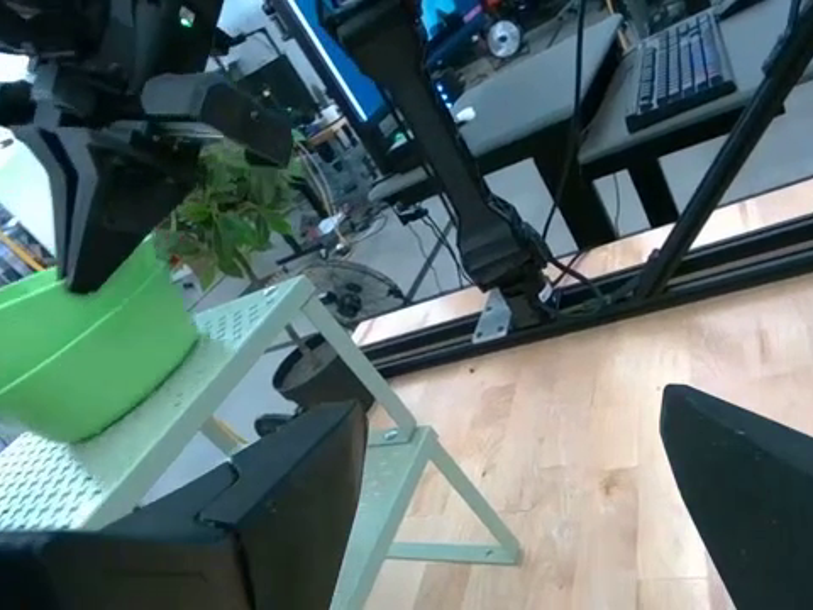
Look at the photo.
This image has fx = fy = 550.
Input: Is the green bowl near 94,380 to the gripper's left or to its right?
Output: left
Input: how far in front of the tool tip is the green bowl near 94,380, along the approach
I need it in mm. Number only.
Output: 141
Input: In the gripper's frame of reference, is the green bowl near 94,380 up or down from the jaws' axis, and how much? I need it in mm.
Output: 67 down
